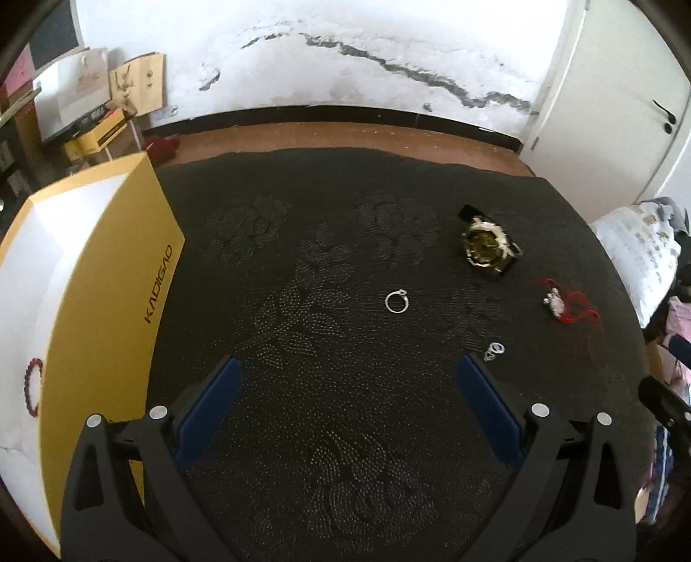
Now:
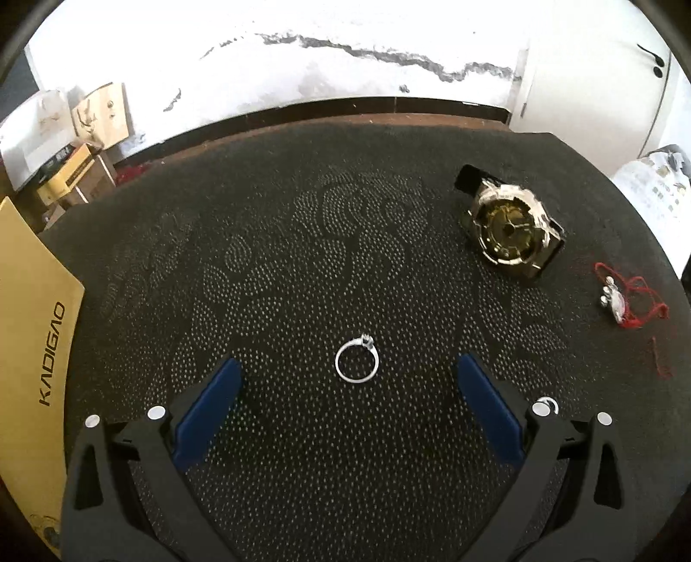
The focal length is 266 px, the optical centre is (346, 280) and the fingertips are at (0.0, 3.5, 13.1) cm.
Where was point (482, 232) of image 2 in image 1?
[469, 247]
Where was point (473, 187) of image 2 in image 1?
[469, 219]
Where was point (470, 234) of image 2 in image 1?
[462, 246]
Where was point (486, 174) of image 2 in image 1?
[478, 211]
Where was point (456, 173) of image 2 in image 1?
[459, 208]
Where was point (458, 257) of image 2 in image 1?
[453, 259]
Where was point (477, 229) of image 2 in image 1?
[466, 244]
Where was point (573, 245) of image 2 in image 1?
[532, 264]
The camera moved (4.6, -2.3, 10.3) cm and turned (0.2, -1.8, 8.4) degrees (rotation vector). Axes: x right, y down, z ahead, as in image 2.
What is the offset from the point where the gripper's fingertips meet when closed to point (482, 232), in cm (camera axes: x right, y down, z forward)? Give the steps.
In image 1: (469, 247)
Lens distortion: too large to triangulate
Depth ≈ 13.6 cm
Right of the camera ≈ 7.8 cm
Down from the camera ≈ -2.7 cm
From the fingertips = (right, down, depth) − fingertips = (7.8, -2.7, 13.6) − (0.0, 3.5, 13.1) = (7.8, -6.2, 0.5) cm
If I closed now, would that point be between the fingertips? no
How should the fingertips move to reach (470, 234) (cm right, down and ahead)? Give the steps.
In image 1: (462, 246)
Lens distortion: small
With the camera's turn undone = (462, 246) rotated by (-0.2, 1.8, -8.4) degrees = (466, 229)
Parallax in y = 229 − 234 = -5 px, too small to triangulate
Depth ≈ 14.4 cm
Right of the camera ≈ 7.4 cm
Down from the camera ≈ -2.7 cm
From the fingertips = (right, down, depth) − fingertips = (7.4, -2.7, 14.4) − (0.0, 3.5, 13.1) = (7.4, -6.2, 1.3) cm
If I closed now, would that point be between the fingertips? no
